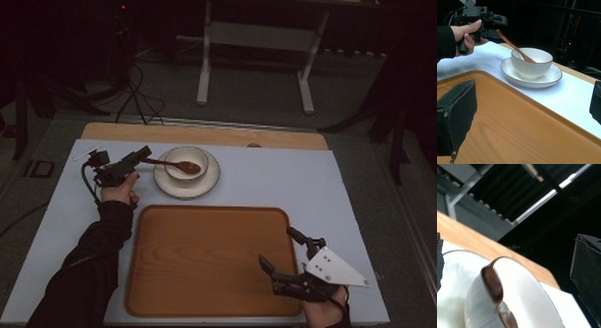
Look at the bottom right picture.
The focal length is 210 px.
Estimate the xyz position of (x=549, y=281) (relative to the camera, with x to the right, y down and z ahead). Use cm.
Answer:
(8.3, 10.0, 62.3)

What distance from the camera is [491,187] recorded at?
7.367 feet

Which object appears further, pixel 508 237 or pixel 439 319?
pixel 508 237

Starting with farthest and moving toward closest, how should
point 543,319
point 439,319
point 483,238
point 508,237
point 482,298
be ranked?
point 508,237
point 483,238
point 543,319
point 439,319
point 482,298

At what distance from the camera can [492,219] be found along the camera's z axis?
238.3cm

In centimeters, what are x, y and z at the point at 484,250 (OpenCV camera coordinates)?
(-6.7, 0.9, 40.9)

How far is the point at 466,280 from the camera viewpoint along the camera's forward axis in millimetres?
245

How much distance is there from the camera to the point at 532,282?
250mm

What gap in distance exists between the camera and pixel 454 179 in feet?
6.550

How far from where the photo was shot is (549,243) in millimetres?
1553

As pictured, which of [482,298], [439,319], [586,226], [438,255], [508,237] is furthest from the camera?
[508,237]

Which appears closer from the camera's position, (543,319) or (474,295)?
(474,295)

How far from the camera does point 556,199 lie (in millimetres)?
1473

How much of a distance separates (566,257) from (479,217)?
3.381ft

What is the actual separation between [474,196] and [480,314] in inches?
87.66

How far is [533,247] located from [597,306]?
146.7 centimetres

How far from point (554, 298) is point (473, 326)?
366 millimetres

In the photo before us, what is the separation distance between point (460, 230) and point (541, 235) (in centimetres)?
114.4

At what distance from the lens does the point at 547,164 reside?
2.276m

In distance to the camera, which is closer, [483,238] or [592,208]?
[483,238]

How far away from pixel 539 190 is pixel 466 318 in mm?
2467

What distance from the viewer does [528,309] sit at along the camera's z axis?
0.245 metres

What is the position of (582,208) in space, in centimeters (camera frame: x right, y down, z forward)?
(40.6, -24.3, 144.8)
